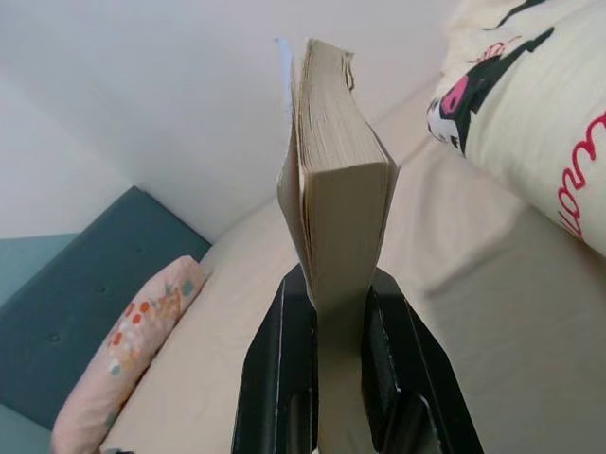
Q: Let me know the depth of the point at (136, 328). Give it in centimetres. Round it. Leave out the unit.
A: 116
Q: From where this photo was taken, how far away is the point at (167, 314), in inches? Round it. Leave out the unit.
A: 48
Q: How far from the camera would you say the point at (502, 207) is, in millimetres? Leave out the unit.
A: 336
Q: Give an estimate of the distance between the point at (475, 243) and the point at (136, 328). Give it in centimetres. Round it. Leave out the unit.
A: 110
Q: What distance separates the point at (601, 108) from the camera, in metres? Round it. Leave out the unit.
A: 0.19
